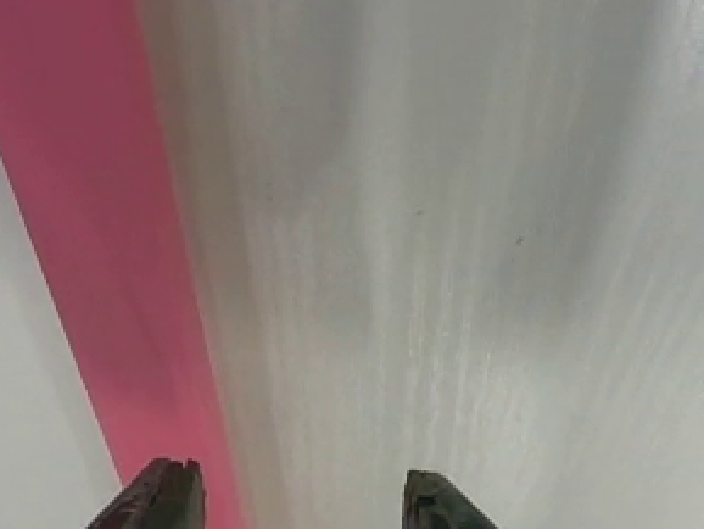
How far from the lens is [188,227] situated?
0.510 feet

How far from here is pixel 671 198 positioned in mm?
134

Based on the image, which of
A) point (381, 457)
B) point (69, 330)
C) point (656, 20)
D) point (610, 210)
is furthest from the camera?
point (381, 457)

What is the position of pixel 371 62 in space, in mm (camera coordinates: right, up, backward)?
(2, 26, -129)

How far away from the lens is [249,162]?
14.4cm

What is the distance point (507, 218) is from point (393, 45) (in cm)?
3.2

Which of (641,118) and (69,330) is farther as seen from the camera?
(69,330)

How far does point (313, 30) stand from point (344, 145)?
0.02 m

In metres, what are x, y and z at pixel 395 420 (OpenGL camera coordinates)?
(0.008, -0.030, -0.180)

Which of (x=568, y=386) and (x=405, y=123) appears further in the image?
(x=568, y=386)

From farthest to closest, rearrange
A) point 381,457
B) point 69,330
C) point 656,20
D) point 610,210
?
point 381,457
point 69,330
point 610,210
point 656,20

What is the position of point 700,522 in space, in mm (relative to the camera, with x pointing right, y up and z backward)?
(68, -50, -184)

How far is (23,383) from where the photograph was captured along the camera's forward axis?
195 mm

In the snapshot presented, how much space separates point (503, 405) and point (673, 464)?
34 millimetres

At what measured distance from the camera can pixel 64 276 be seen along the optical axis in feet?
0.50

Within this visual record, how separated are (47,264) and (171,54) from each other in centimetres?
4.1

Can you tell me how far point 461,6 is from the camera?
121mm

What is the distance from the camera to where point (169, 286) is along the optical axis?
5.98 inches

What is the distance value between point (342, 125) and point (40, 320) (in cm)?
7.8

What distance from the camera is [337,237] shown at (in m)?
0.15

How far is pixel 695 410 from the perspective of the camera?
6.39 inches

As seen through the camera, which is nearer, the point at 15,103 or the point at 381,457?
the point at 15,103

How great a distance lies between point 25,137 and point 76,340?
4.0 centimetres
